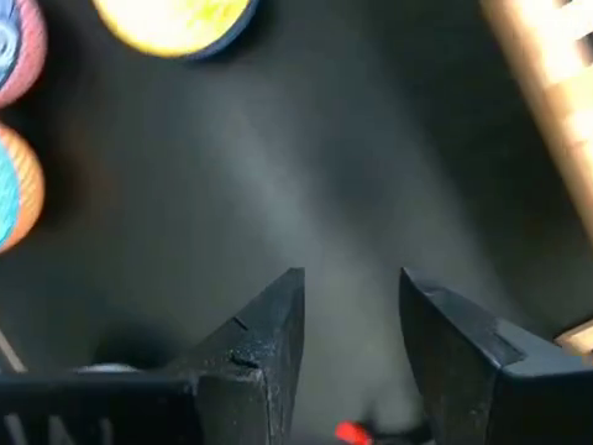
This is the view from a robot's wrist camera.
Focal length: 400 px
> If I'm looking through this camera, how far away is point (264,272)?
Somewhere near 14.3 inches.
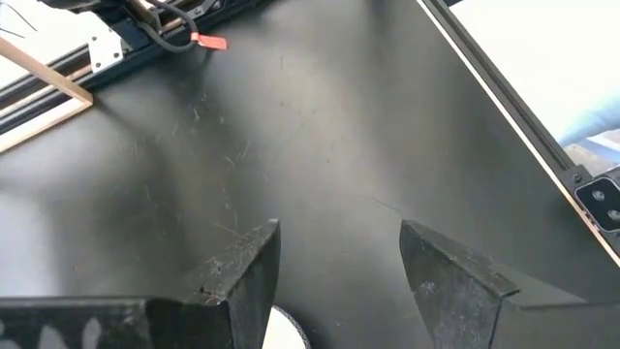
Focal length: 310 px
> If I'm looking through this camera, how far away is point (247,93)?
Somewhere near 15.8 inches.
